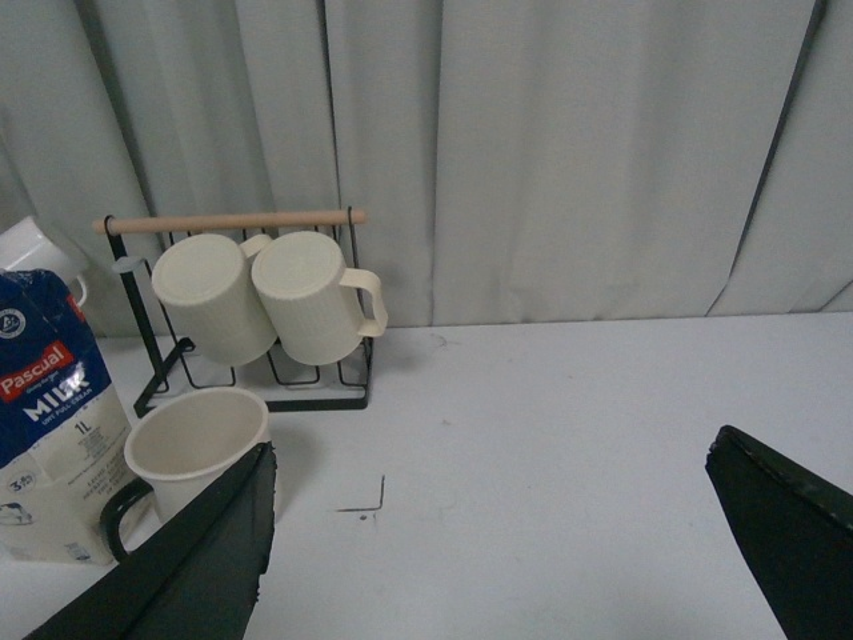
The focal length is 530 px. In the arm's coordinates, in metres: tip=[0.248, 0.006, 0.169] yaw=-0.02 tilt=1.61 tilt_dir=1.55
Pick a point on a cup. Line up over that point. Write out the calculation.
Cup: pixel (192, 447)
Going straight down, the gripper lands: below the image
Error right in the image ≈ -0.196 m
Error up in the image ≈ 0.240 m
Image right, in the arm's axes = (cos(yaw), sin(yaw)) = (cos(-0.02), sin(-0.02)) = (1.000, -0.020)
Image up, in the arm's axes = (-sin(yaw), cos(yaw)) = (0.020, 1.000)
Move = error right · image right + error up · image up = -0.196 · (1.000, -0.020) + 0.240 · (0.020, 1.000) = (-0.191, 0.244) m
Goal = tip + move = (0.248, 0.006) + (-0.191, 0.244) = (0.057, 0.250) m
Distance to move = √((-0.191)² + 0.244²) = 0.310 m
Lined up before the move (within 0.02 m)? 0.310 ≥ 0.02, so no
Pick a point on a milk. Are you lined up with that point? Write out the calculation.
Milk: pixel (53, 428)
Going straight down, the gripper lands: below the image
Error right in the image ≈ -0.238 m
Error up in the image ≈ 0.173 m
Image right, in the arm's axes = (cos(yaw), sin(yaw)) = (cos(-0.02), sin(-0.02)) = (1.000, -0.020)
Image up, in the arm's axes = (-sin(yaw), cos(yaw)) = (0.020, 1.000)
Move = error right · image right + error up · image up = -0.238 · (1.000, -0.020) + 0.173 · (0.020, 1.000) = (-0.235, 0.178) m
Goal = tip + move = (0.248, 0.006) + (-0.235, 0.178) = (0.013, 0.184) m
Distance to move = √((-0.235)² + 0.178²) = 0.295 m
Lined up (within 0.02 m)? 0.295 ≥ 0.02, so no
